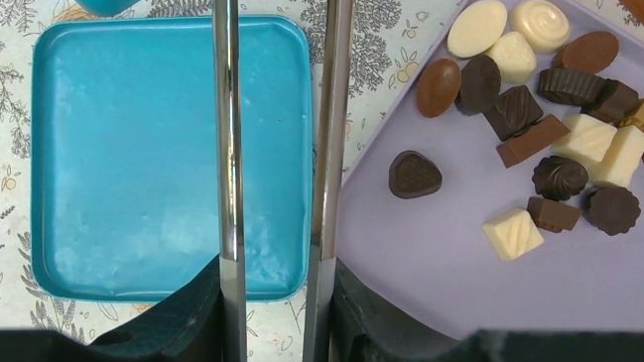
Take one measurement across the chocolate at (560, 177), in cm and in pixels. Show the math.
True span ~ 2.6 cm
Edge pixels: (555, 199), (565, 158)
Span in pixels = sqrt((565 - 555)**2 + (199 - 158)**2) = 42 px
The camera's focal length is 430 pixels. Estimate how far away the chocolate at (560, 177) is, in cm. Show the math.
Distance from the camera = focal length * true span / span in pixels = 430 * 2.6 / 42 = 26.6 cm
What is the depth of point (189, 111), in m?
0.287
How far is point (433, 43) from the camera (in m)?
0.280
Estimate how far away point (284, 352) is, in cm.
28.5
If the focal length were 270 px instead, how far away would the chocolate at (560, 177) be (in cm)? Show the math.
Distance from the camera = focal length * true span / span in pixels = 270 * 2.6 / 42 = 16.7 cm
